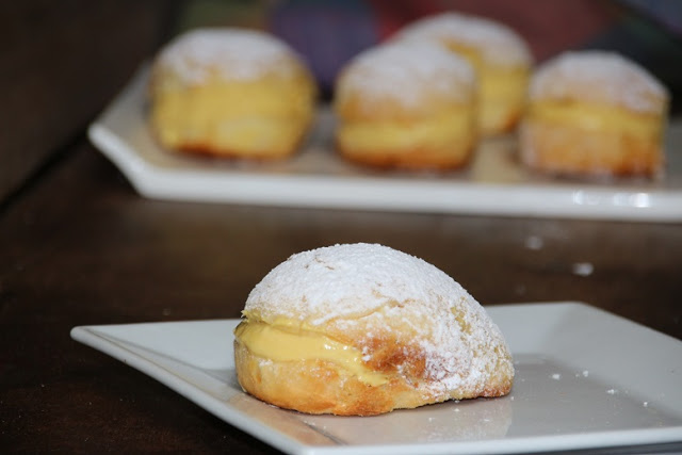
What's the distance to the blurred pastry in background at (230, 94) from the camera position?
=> Roughly 842 millimeters from the viewpoint.
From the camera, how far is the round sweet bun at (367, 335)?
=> Its depth is about 512 millimeters.
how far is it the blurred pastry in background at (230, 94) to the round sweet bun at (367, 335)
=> The distance is about 349 millimeters.
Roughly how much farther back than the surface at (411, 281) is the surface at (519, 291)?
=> by 150 millimeters
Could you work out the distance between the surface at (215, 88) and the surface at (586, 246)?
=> Approximately 210 millimeters.
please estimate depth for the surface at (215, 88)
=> Around 841 millimeters.
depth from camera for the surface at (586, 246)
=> That's 745 millimeters.
